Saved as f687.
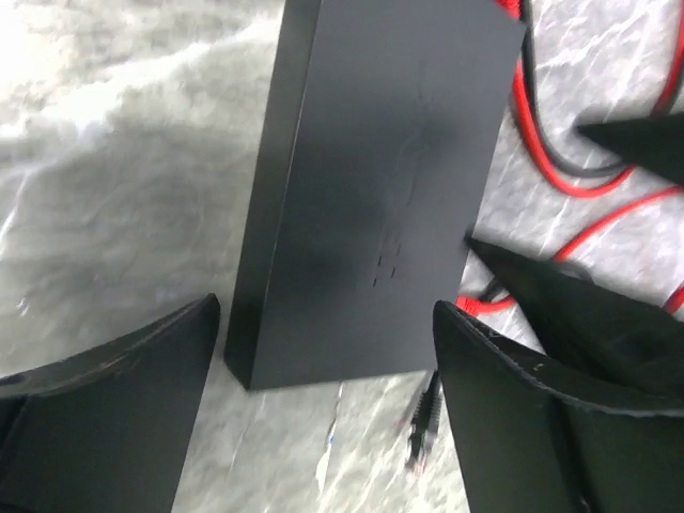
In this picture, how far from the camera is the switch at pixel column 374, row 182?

Maybe 15.1cm.

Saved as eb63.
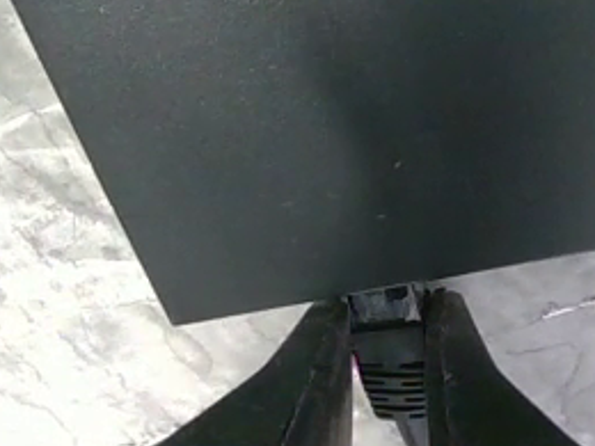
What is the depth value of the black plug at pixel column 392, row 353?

Roughly 13.3cm.

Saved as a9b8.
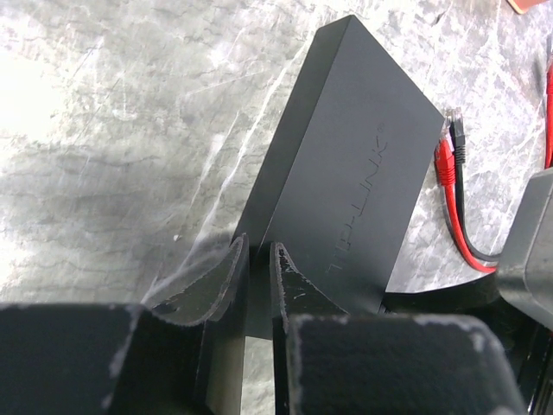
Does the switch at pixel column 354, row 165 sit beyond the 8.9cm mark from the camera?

Yep

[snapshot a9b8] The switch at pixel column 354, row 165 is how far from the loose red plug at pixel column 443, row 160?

They're about 11.8cm apart.

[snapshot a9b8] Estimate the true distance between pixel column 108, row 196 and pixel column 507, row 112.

Somewhere around 35.4cm.

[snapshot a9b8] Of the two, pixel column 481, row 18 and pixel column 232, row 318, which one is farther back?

Pixel column 481, row 18 is further.

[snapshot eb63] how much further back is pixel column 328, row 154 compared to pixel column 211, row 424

Pixel column 328, row 154 is 2.1cm farther back.

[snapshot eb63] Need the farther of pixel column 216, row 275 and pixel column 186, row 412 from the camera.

Pixel column 186, row 412 is deeper.

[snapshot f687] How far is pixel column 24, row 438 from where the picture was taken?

I'd say 6.1cm.

